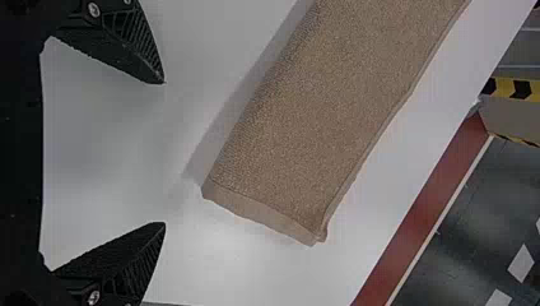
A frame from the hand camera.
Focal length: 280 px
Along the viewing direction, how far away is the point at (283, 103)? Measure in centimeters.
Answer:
It's roughly 22.7 cm from the lens.
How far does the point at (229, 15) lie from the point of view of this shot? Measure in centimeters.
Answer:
It's roughly 19.8 cm from the lens.
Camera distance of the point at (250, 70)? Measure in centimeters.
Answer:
About 21.6 cm from the camera.
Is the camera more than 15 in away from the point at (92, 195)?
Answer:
No.
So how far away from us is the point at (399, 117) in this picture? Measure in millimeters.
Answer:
Maybe 337 mm.
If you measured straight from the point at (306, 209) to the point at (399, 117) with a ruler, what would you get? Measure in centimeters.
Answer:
approx 16.5 cm
